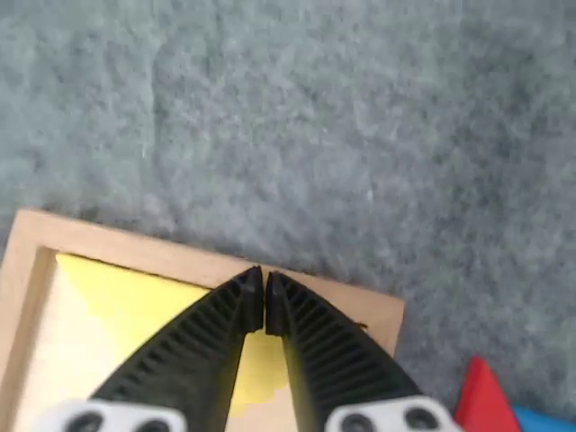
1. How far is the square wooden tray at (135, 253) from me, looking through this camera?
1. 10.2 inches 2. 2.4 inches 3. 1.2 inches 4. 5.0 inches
4
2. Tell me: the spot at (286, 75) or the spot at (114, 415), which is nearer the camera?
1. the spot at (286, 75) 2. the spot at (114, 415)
2
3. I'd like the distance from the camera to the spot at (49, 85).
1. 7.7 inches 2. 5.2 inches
2
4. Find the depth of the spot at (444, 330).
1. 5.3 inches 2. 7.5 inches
1
